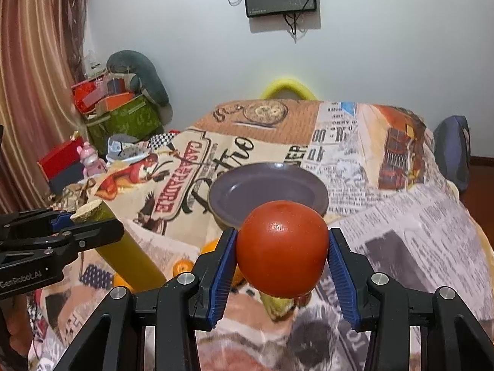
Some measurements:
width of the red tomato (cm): 4.4
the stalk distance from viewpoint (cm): 15.5
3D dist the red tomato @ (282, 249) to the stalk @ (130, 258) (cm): 14.0
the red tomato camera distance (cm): 9.9
